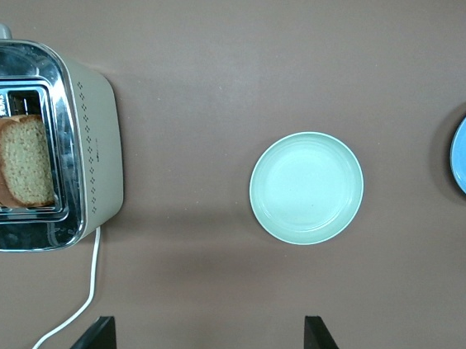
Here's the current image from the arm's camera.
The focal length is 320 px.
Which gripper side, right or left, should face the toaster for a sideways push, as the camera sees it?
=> left
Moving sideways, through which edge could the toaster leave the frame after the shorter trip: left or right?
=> left
